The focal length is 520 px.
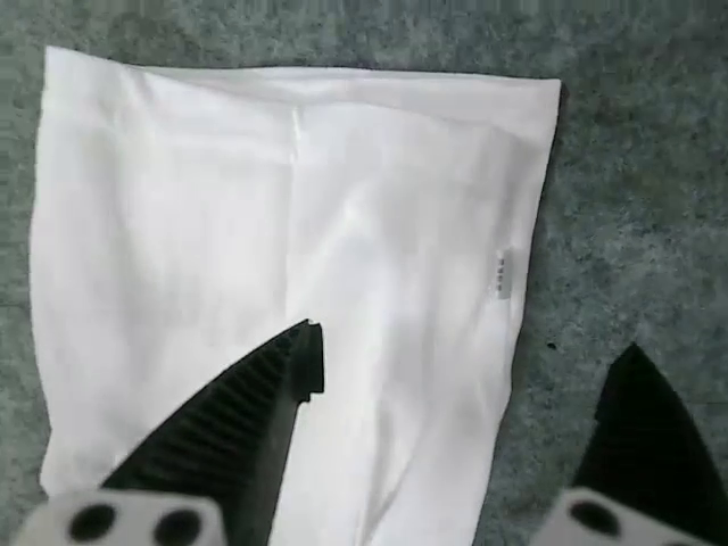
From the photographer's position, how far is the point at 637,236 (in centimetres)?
15.6

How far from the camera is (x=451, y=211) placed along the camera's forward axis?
0.166 meters

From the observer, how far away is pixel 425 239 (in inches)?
6.67

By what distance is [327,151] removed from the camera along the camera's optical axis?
0.171m

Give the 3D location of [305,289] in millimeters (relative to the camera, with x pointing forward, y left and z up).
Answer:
(182, 18, -8)

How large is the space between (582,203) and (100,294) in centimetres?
17.7

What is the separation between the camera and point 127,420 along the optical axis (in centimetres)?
21.0

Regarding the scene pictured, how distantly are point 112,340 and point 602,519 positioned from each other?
0.186 meters

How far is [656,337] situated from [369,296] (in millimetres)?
91

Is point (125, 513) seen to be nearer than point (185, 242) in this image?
Yes

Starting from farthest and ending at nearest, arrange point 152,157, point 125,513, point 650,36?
point 152,157 → point 650,36 → point 125,513

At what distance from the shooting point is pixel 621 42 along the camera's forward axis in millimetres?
147

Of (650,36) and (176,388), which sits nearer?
(650,36)

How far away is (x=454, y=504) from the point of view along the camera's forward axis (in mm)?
186

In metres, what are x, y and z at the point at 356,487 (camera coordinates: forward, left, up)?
(0.191, 0.000, -0.082)

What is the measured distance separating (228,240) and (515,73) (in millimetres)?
110

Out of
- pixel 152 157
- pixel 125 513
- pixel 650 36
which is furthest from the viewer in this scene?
pixel 152 157

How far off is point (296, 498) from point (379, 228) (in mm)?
110

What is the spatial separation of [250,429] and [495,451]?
0.113 m

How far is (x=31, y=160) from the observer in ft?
0.660

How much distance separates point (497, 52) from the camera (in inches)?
6.08

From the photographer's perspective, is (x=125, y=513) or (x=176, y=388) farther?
(x=176, y=388)

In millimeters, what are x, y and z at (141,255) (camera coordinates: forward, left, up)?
(194, 81, 4)
